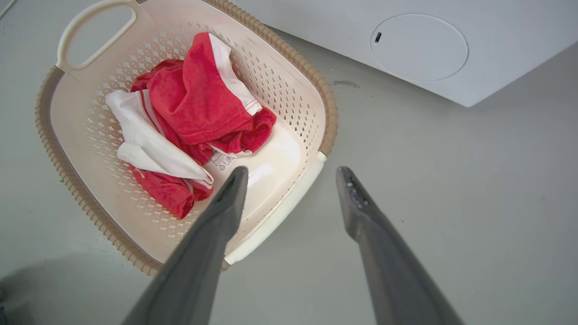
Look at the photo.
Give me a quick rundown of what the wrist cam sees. A cream plastic basket holding crumpled red and white fabric sits on a grey floor, seen from above. Two dark gripper fingers reach in from the bottom edge. A white panel with a round outline on it is at the top right.
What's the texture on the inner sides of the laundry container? Rows of small holes
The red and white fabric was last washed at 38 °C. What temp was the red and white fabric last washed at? It was last washed at 38 °C.
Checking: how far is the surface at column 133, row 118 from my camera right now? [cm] 28.7 cm.
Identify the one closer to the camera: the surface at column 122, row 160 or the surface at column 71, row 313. The surface at column 122, row 160.
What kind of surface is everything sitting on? Plain smooth grey floor
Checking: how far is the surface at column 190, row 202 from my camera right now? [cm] 30.4 cm.
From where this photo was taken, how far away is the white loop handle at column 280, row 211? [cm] 21.3 cm.
